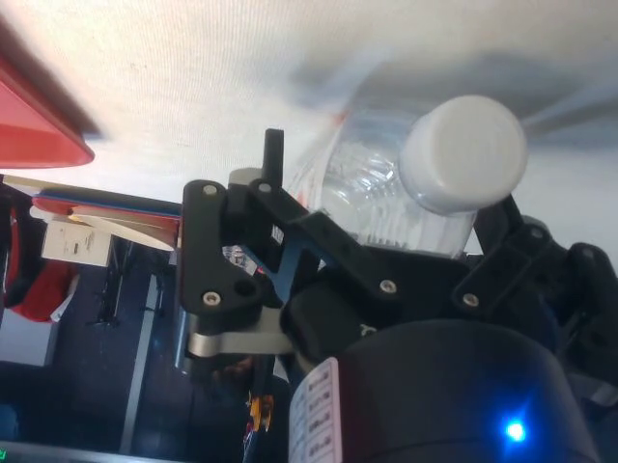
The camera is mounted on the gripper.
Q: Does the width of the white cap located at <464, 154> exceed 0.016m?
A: Yes
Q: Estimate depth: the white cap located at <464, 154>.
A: 0.18m
